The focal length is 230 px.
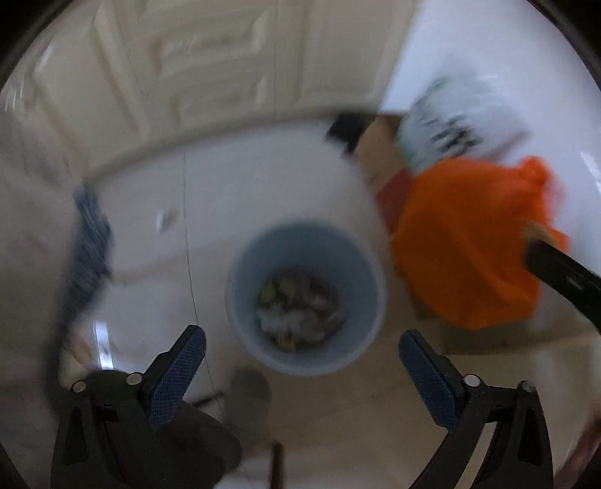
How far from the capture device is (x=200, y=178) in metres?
0.662

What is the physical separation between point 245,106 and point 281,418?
3.179 feet

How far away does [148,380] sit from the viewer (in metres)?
0.063

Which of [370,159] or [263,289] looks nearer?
[263,289]

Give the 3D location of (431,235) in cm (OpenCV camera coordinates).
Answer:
(22.7, -5.0, 36.4)

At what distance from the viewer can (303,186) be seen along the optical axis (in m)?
0.677

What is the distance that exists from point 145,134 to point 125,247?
0.402 meters

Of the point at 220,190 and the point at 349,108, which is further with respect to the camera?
the point at 349,108

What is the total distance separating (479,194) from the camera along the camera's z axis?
0.280m

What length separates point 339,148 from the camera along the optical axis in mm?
744

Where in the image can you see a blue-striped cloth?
[90, 241]

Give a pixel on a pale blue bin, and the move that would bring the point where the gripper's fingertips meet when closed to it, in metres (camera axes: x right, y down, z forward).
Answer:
(305, 297), offset (0.011, 0.038, 0.373)

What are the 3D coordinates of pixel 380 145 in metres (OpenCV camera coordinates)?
(0.241, -0.357, 0.617)

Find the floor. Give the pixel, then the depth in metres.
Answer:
[158, 301], 0.547 metres

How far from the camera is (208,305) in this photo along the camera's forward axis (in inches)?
22.17

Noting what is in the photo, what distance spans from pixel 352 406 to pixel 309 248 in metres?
0.431

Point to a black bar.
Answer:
[564, 275]

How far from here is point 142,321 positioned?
0.523 m

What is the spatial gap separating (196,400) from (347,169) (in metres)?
0.811

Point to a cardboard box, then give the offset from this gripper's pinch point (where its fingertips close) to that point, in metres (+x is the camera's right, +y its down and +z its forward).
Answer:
(379, 147), offset (0.238, -0.385, 0.489)

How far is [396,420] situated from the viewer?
1.709 ft

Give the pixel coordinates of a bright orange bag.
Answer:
[466,241]

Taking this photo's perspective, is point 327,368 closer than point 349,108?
Yes
